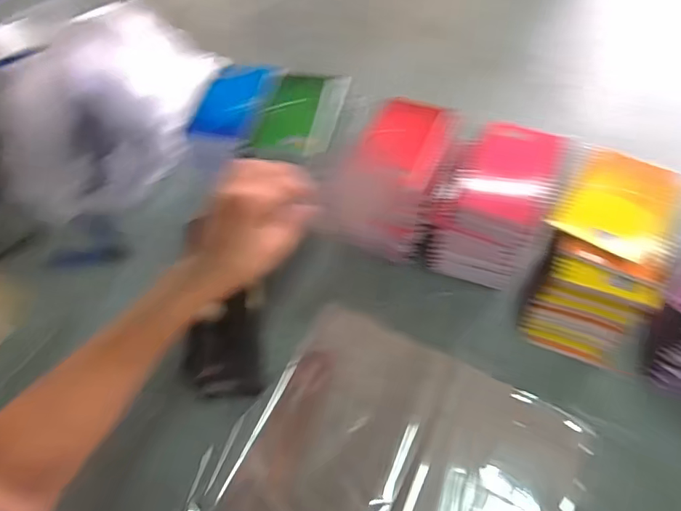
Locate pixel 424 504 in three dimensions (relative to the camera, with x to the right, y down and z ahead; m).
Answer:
(0.088, 0.262, 0.498)

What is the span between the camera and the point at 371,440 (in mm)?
536

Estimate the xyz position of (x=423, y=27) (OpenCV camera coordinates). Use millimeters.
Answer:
(224, -617, 1281)

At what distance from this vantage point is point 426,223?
0.540 m

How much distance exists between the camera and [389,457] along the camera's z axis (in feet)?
1.719

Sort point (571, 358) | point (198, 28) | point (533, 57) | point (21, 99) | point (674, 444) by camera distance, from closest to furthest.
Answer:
point (674, 444) → point (571, 358) → point (21, 99) → point (198, 28) → point (533, 57)

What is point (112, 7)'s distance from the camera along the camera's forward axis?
2.233ft

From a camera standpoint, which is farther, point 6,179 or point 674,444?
point 6,179

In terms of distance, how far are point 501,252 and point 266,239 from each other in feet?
0.903

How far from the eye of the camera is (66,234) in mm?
761

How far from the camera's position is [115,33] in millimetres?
690

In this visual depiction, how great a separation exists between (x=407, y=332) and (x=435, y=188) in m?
0.197

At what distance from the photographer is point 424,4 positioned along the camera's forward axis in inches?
49.52

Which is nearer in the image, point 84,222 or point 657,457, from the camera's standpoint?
point 657,457

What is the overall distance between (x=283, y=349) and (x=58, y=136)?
0.496 meters

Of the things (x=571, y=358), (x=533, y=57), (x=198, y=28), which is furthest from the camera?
(x=533, y=57)

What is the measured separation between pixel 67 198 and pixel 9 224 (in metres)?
0.094

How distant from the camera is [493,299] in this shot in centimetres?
59.0

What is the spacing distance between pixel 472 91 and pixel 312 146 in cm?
95.8

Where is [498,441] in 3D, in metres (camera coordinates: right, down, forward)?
(0.169, 0.200, 0.507)

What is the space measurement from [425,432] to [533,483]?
4.64 inches

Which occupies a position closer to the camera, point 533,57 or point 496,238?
point 496,238

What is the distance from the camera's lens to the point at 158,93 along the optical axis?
725mm
